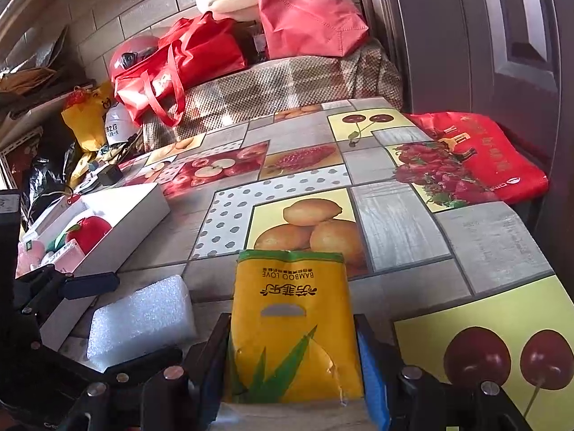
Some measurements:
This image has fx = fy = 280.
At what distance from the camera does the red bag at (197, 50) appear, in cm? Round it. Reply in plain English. The distance between the lens and the red bag at (197, 50) is 54cm.
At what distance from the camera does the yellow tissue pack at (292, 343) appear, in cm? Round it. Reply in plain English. The distance between the lens and the yellow tissue pack at (292, 343) is 10cm.
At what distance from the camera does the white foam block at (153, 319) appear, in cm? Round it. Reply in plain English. The distance between the lens and the white foam block at (153, 319) is 17cm.
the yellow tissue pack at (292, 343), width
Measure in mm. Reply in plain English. The yellow tissue pack at (292, 343) has a width of 48mm.
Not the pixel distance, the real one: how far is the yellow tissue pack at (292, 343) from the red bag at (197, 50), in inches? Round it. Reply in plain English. The straight-line distance between the yellow tissue pack at (292, 343) and the red bag at (197, 50) is 29in.
